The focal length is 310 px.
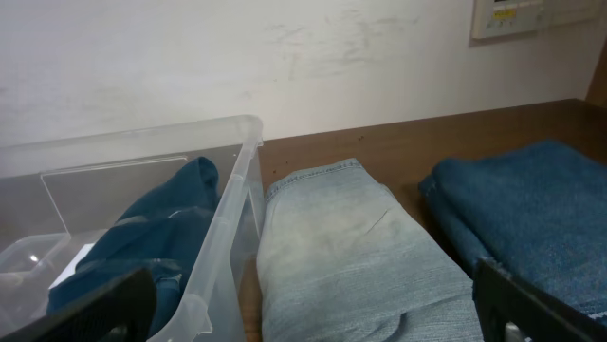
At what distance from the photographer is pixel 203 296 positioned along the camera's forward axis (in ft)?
0.490

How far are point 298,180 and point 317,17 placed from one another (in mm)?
306

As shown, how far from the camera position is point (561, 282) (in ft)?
0.693

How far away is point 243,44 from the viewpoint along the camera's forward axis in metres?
0.535

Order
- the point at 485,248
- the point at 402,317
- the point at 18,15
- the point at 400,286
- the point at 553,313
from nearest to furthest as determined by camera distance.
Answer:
1. the point at 553,313
2. the point at 402,317
3. the point at 400,286
4. the point at 485,248
5. the point at 18,15

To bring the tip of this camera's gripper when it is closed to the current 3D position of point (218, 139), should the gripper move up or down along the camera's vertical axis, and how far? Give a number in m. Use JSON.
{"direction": "up", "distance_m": 0.070}

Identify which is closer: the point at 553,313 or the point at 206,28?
the point at 553,313

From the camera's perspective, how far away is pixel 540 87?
0.594m

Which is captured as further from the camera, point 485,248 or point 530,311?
point 485,248

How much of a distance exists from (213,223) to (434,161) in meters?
0.393

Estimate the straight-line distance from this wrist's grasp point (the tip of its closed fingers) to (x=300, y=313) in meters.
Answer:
0.153

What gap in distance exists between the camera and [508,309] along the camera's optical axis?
2.80 inches

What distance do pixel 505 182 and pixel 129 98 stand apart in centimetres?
60.9

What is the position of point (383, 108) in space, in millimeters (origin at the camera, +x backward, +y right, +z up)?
(-605, 163, 120)

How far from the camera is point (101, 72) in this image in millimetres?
549

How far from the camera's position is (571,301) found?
20.0 centimetres

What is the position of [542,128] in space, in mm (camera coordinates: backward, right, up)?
(-523, 416, 71)

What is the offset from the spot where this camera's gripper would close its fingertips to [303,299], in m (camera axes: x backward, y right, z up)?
(-0.146, 0.003, -0.067)

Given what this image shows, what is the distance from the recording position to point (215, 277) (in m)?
0.170

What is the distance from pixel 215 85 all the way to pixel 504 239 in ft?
1.646

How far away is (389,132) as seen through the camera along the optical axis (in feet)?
1.924

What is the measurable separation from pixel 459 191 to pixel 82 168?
433mm

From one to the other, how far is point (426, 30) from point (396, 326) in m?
0.503

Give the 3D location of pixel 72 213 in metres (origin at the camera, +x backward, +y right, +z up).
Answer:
(-0.406, -0.304, -0.058)

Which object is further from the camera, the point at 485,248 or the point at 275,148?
the point at 275,148

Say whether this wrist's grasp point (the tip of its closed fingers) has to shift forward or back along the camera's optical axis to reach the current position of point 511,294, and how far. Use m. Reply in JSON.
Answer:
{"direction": "back", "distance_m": 0.024}

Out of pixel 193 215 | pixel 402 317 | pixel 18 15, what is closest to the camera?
pixel 402 317
